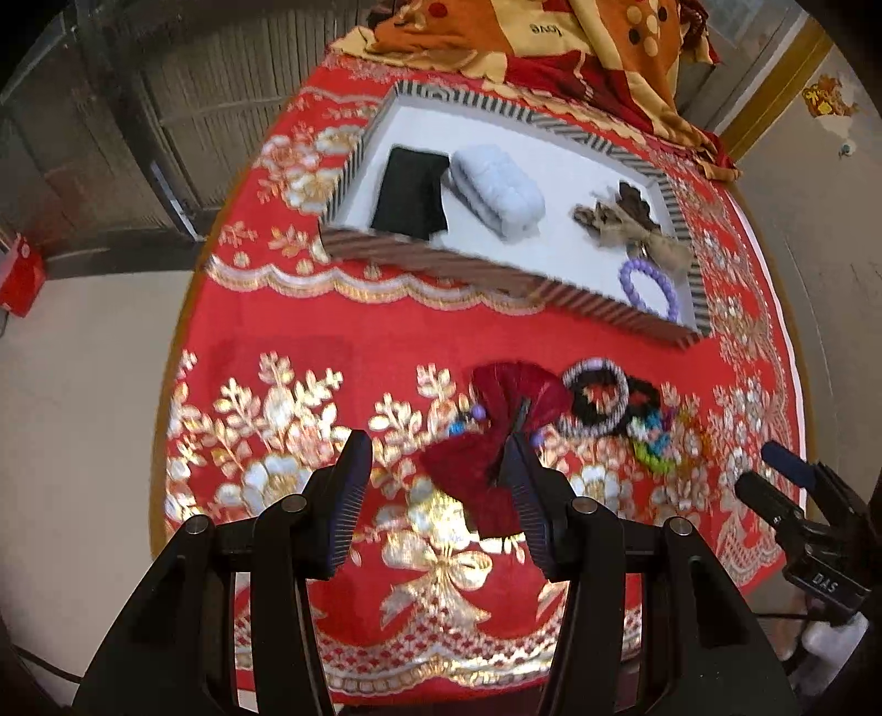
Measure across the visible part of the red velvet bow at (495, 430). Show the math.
Actual span ≈ 9.0 cm
Opposite edges: (465, 508), (523, 362)
Span in pixels = √((523 − 465)² + (508 − 362)²) = 157 px
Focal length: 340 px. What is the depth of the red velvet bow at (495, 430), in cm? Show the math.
Distance = focal length × actual span / span in pixels = 340 × 9.0 / 157 = 19.5 cm
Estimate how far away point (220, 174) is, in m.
0.83
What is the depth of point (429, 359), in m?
0.22
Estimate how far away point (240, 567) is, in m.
0.06
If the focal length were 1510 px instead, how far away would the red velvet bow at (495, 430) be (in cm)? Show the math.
Distance = focal length × actual span / span in pixels = 1510 × 9.0 / 157 = 86.6 cm
